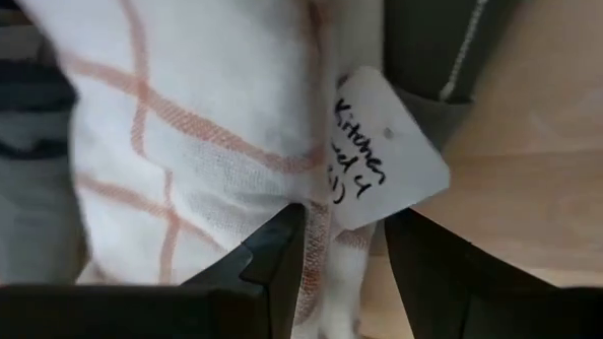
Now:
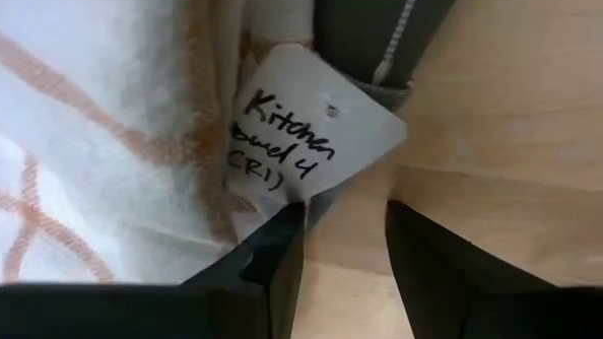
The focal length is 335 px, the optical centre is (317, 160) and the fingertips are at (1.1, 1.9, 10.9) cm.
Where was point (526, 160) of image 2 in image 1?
out of view
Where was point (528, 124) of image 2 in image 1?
out of view
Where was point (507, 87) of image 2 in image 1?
[574, 64]
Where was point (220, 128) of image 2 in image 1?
[324, 149]
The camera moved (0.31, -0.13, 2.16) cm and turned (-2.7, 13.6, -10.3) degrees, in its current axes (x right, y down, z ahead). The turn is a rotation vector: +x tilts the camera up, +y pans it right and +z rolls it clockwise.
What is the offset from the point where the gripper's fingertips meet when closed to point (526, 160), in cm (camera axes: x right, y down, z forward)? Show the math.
Match in image 1: out of view, so can't triangulate
Depth ≈ 9.8 cm
Right of the camera = (x - centre x) · depth / focal length = (526 - 317) · 9.8 / 335 = 6.1 cm
Down from the camera = (y - centre y) · depth / focal length = (160 - 160) · 9.8 / 335 = 0.0 cm
Offset = (right, down, depth) - fingertips = (6.1, 0.0, 9.8) - (1.1, 1.9, 10.9) = (5.0, -1.9, -1.1) cm
Between the fingers? no
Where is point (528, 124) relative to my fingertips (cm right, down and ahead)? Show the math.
Match in image 1: out of view, so can't triangulate
Depth ≈ 9.4 cm
Right of the camera = (x - centre x) · depth / focal length = (528 - 317) · 9.4 / 335 = 5.9 cm
Down from the camera = (y - centre y) · depth / focal length = (124 - 160) · 9.4 / 335 = -1.0 cm
Offset = (right, down, depth) - fingertips = (5.9, -1.0, 9.4) - (1.1, 1.9, 10.9) = (4.8, -2.9, -1.5) cm
Between the fingers? no
